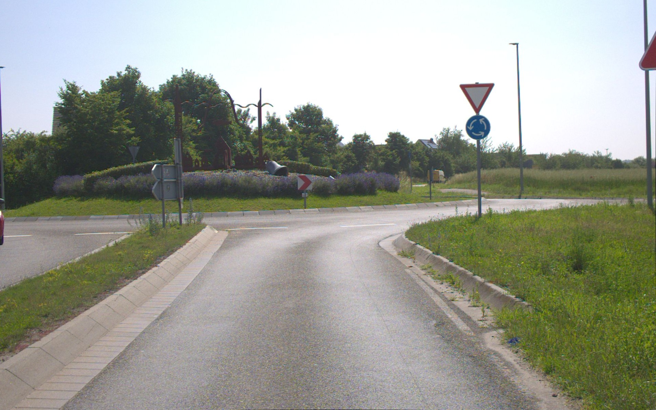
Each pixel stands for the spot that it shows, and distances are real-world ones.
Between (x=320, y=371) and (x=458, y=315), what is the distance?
368cm

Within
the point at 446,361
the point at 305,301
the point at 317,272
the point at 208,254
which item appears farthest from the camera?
the point at 208,254

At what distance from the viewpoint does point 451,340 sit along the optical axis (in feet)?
31.0

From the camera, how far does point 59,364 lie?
317 inches

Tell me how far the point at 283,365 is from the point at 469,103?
2084 centimetres

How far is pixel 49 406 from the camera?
6.53 meters

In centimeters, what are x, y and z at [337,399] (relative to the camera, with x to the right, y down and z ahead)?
(7, 115, 684)

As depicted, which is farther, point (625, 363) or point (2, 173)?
point (2, 173)

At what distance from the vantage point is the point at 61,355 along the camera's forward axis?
8377mm

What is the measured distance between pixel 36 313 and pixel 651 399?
17.7ft

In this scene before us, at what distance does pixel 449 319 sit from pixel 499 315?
551 mm

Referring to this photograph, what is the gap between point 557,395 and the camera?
6.82 metres

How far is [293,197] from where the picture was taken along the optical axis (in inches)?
1673

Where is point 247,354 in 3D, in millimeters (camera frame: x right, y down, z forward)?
(-569, 1110, 8498)

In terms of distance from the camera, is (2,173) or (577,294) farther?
(2,173)

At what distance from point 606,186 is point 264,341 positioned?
62120 millimetres

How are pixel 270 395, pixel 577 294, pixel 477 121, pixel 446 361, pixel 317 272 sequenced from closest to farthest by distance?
pixel 270 395
pixel 446 361
pixel 577 294
pixel 317 272
pixel 477 121

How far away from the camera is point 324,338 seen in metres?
9.55

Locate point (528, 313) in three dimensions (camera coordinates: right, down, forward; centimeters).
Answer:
(177, 97, 1022)

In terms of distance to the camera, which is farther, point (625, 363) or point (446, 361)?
point (446, 361)

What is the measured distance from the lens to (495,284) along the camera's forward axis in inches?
537

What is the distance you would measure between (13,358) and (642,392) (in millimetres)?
3963

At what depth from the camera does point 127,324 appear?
10381mm
